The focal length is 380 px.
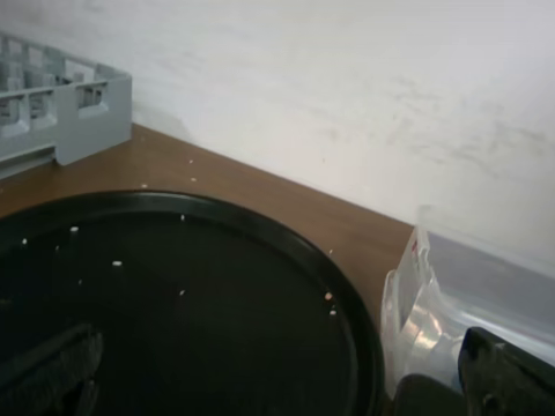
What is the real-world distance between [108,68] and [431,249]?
1.770ft

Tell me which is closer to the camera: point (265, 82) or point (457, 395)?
point (457, 395)

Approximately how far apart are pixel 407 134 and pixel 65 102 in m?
0.476

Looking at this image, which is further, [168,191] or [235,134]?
[235,134]

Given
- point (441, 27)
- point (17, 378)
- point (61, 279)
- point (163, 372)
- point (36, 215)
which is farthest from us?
point (441, 27)

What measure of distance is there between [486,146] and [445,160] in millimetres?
58

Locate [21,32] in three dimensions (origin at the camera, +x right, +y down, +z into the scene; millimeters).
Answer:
(-472, -323, 685)

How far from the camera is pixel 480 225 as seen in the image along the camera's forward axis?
0.596m

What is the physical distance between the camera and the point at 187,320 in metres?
0.320

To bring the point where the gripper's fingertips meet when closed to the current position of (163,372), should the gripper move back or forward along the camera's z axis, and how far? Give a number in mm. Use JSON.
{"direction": "forward", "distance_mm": 177}

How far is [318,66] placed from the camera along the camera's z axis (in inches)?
22.51

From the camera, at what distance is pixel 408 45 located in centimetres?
52.9

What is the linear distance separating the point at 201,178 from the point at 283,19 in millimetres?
269

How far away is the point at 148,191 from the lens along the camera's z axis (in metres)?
0.455

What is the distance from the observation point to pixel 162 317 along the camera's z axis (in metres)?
0.315

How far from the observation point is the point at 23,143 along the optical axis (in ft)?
1.364

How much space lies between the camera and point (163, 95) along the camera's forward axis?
25.84 inches

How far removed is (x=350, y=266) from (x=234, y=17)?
415 millimetres

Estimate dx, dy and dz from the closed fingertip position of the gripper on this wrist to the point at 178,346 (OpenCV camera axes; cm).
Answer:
(-7.8, 7.4, 20.0)

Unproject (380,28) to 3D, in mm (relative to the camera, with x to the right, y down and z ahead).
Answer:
(148, -256, 530)

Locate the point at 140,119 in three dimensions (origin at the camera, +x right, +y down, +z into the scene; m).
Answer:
(-0.251, -0.162, 0.687)

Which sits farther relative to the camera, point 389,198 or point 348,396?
point 389,198

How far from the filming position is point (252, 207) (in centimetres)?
52.9

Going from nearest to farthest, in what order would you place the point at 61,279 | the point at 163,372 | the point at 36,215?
the point at 163,372
the point at 61,279
the point at 36,215

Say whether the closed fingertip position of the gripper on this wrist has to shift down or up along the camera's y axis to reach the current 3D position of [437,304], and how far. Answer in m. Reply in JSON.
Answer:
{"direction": "down", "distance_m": 0.034}

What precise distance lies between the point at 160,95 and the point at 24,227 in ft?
1.225

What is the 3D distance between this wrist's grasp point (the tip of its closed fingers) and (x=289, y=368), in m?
0.229
